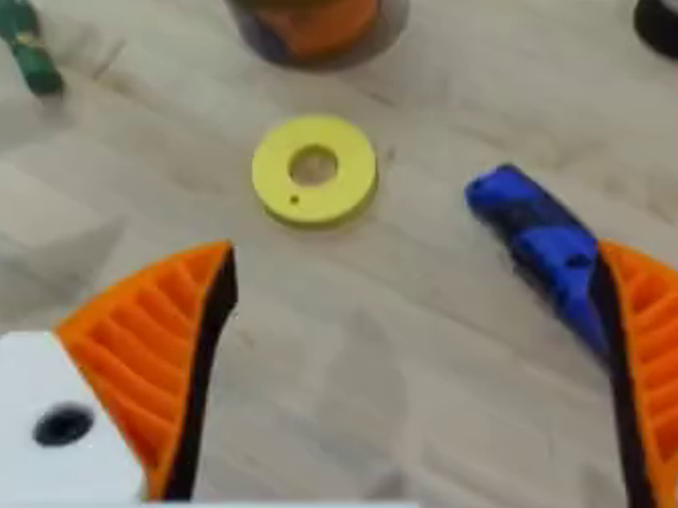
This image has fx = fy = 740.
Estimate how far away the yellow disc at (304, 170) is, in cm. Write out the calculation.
Real size ≈ 8.8 cm
Endpoints: (253, 170), (376, 170)
Size in pixels = 376 - 253 = 123 px
Distance = focal length * real size / size in pixels = 740 * 8.8 / 123 = 52.9 cm
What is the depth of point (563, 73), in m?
0.579
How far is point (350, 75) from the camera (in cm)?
58.3
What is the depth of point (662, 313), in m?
0.152
